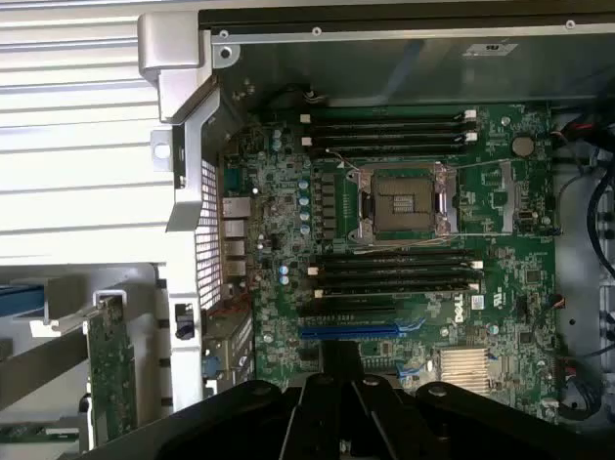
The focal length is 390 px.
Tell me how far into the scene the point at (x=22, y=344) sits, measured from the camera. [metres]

0.374

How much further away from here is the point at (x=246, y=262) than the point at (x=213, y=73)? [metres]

0.138

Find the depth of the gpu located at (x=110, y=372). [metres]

0.321

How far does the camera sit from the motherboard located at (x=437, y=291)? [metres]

0.349

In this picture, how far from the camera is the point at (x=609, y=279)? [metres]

0.363

